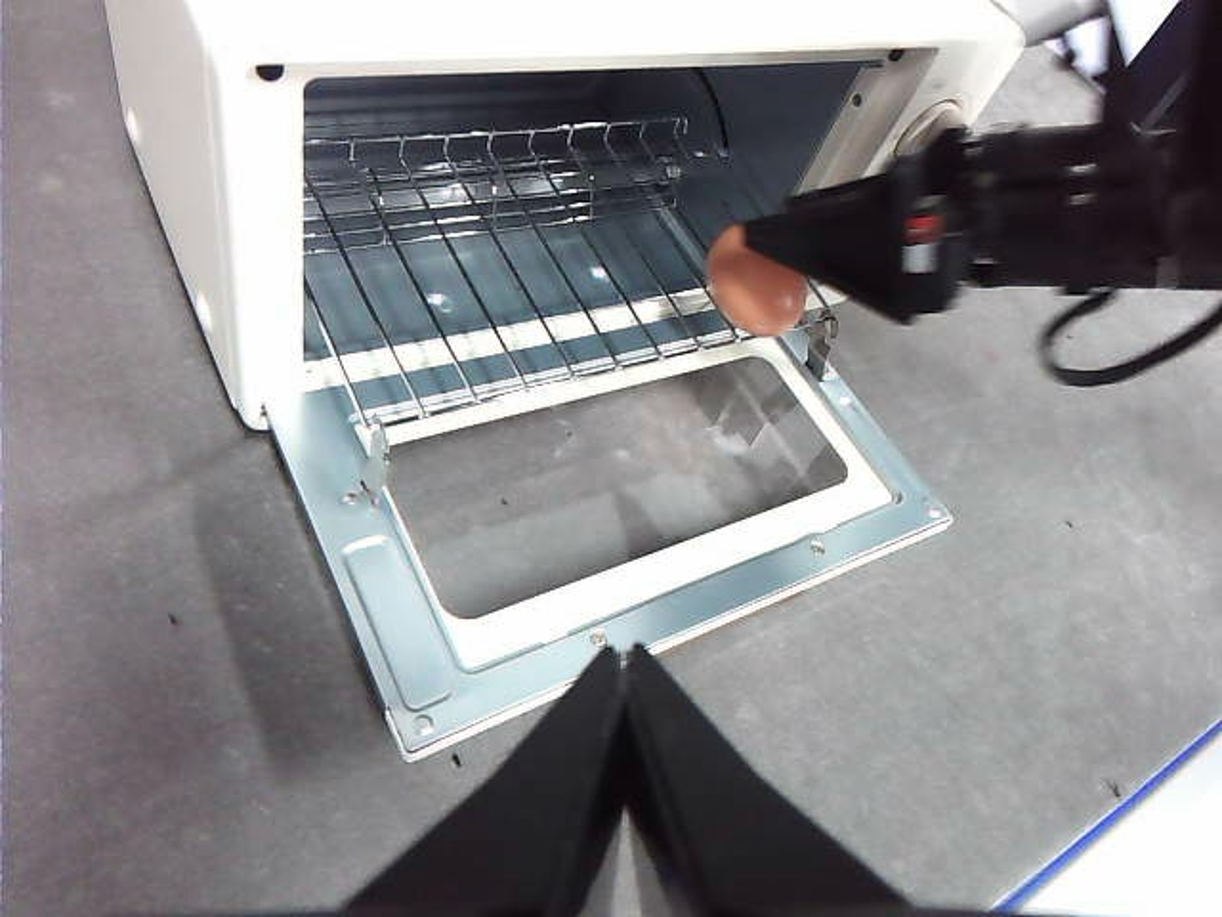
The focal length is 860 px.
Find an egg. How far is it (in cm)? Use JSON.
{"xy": [758, 287], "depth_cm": 40.9}
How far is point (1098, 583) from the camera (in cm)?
51.0
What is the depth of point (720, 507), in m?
0.46
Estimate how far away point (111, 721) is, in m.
0.32
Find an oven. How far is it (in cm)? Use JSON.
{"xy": [174, 155], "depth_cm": 32.9}
